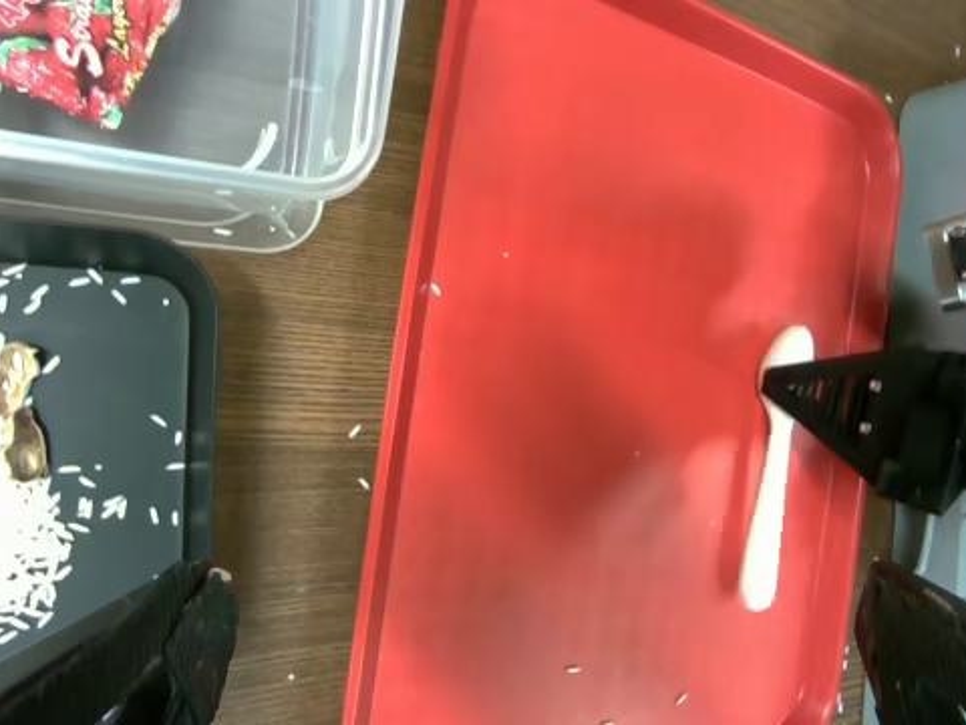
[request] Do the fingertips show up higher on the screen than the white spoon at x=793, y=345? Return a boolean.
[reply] False
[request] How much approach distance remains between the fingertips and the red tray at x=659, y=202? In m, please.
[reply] 0.270 m
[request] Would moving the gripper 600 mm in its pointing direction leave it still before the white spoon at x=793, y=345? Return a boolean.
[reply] False
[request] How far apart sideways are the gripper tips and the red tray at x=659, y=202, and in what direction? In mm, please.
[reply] 58 mm right
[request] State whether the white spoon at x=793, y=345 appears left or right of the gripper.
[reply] Right
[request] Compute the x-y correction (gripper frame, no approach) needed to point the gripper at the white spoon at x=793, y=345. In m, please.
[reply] 0.143 m right and 0.083 m down
